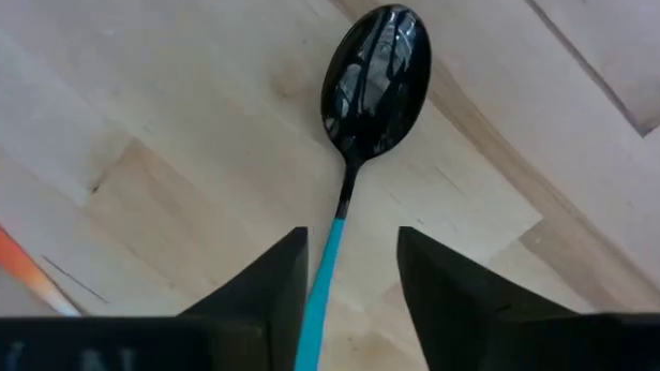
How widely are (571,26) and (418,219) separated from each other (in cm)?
8.6

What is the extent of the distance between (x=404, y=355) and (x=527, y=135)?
0.374ft

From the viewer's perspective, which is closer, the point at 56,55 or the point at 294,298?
the point at 294,298

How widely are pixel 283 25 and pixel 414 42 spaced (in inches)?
1.88

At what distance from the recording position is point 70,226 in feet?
0.502

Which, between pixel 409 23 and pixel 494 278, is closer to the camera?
pixel 494 278

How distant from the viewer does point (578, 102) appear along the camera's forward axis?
0.126 meters

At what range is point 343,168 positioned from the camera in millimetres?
139

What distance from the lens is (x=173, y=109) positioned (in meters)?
0.134

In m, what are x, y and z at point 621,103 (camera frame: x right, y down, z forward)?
(0.106, -0.030, 0.125)

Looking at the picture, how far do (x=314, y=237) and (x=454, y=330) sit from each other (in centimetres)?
8.4

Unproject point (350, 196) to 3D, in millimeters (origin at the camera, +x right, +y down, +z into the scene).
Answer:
(8, 4, 140)

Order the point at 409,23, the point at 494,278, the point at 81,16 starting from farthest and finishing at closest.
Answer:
the point at 81,16 > the point at 409,23 > the point at 494,278

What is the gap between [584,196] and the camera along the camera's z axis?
0.137 metres

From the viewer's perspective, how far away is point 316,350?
16.8cm

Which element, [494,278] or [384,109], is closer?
[494,278]

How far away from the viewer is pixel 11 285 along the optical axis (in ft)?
0.539

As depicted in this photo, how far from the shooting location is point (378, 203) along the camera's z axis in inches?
5.63

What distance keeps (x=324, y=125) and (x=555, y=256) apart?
11.1 centimetres

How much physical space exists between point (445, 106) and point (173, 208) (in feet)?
0.386

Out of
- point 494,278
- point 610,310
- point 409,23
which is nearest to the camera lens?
point 494,278

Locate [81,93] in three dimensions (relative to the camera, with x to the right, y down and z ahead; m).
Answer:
(-0.096, -0.036, 0.134)

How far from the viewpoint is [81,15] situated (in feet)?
0.408
